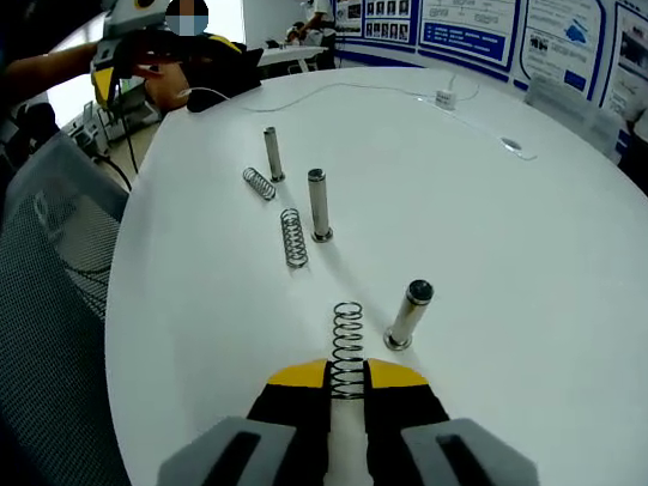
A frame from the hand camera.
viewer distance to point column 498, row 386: 0.108 metres
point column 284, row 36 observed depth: 3.315 metres
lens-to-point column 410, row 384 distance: 0.078 metres
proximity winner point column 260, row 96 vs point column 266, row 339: point column 266, row 339
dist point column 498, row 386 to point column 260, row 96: 0.673 metres
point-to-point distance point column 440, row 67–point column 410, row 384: 2.951 metres
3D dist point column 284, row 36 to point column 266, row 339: 4.911 metres
